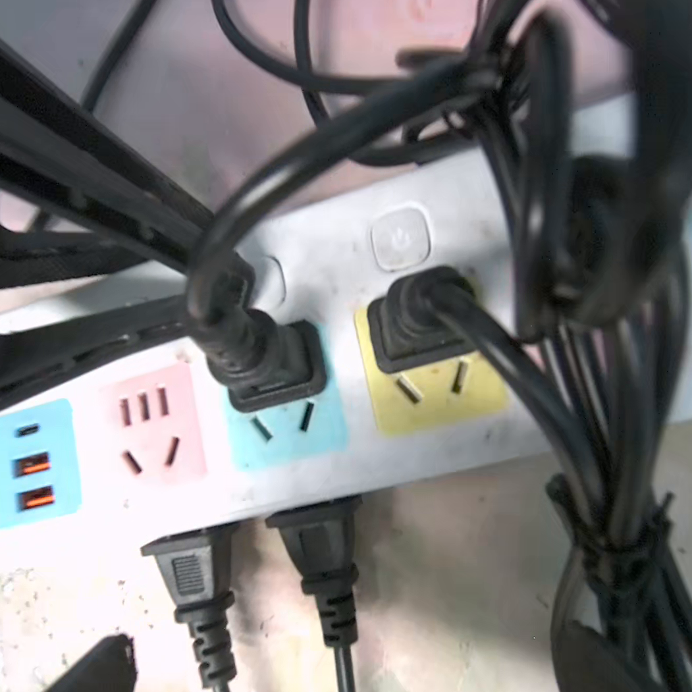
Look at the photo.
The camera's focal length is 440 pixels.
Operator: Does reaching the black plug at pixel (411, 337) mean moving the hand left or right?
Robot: Right, as far as I can tell.
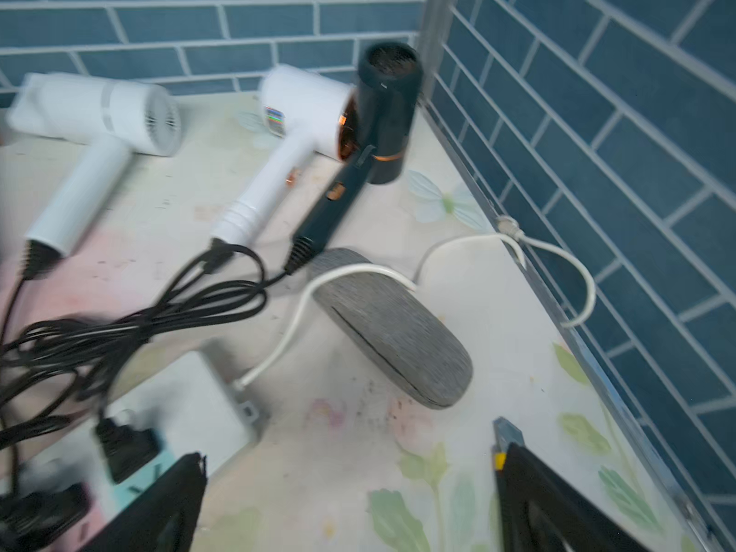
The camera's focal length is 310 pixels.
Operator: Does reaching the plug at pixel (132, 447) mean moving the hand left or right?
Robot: Left, as far as I can tell.
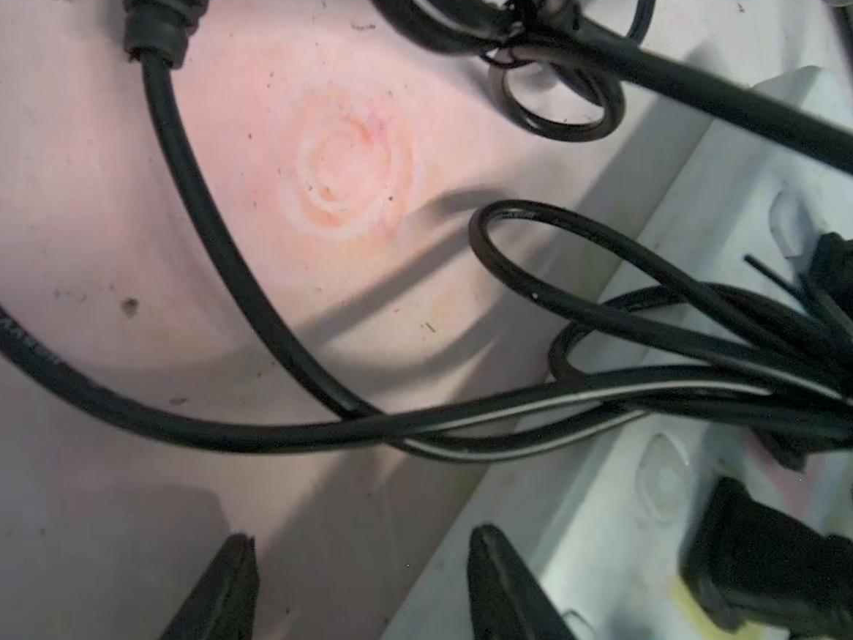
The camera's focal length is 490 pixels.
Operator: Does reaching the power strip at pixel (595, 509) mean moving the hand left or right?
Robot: Right, as far as I can tell.
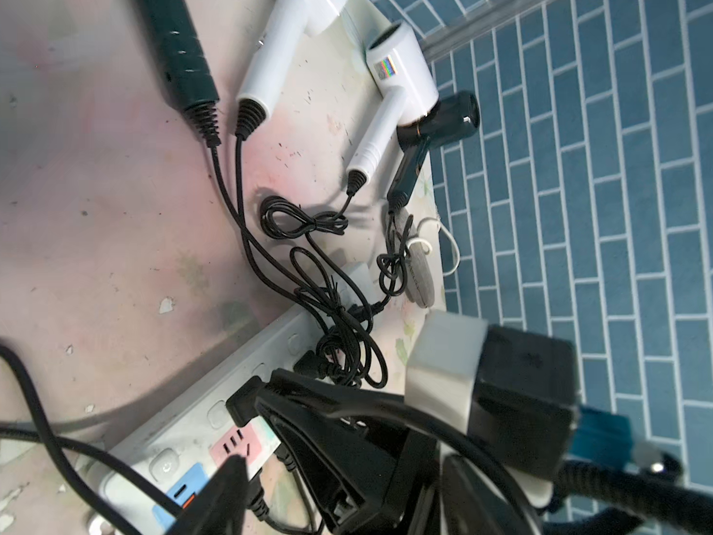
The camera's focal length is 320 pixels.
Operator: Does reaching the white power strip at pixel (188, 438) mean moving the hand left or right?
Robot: Left, as far as I can tell.
